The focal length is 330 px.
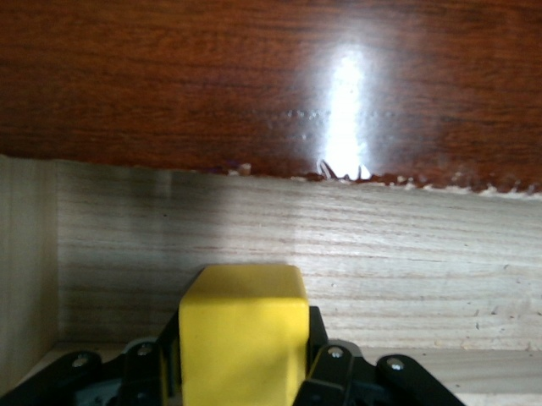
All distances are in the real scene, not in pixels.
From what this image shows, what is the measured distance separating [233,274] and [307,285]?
4.6cm

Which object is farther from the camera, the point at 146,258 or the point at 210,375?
the point at 146,258

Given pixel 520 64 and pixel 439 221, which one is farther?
pixel 439 221

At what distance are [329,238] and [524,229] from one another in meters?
0.119

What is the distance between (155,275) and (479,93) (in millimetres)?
160

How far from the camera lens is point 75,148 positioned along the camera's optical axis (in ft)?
0.268

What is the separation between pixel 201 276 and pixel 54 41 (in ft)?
0.351

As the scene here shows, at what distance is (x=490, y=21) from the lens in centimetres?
8.9

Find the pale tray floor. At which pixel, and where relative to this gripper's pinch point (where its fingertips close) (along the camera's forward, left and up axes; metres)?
[398,255], offset (0.021, -0.082, 0.031)

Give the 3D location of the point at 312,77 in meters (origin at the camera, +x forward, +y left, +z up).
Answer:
(0.086, -0.010, 0.033)

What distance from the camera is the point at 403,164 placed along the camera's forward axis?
0.298 feet

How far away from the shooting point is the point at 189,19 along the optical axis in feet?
0.268

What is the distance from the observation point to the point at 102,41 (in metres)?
0.080

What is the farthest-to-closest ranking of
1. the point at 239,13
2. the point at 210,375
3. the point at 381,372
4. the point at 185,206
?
the point at 185,206
the point at 210,375
the point at 381,372
the point at 239,13

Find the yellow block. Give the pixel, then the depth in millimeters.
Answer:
(243, 331), 129 millimeters

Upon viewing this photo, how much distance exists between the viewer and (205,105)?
8.4 cm

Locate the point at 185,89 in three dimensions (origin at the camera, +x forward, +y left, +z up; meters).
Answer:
(0.083, 0.022, 0.029)

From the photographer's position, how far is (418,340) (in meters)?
0.193

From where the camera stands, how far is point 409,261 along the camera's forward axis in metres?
0.186
